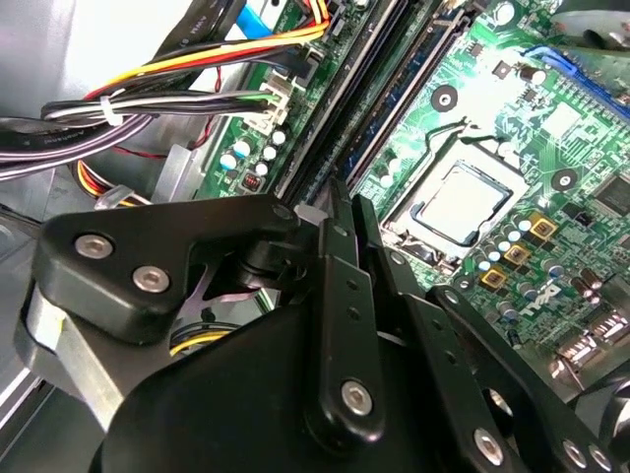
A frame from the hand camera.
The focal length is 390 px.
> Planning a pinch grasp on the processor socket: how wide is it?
65mm
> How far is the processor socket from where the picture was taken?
191mm
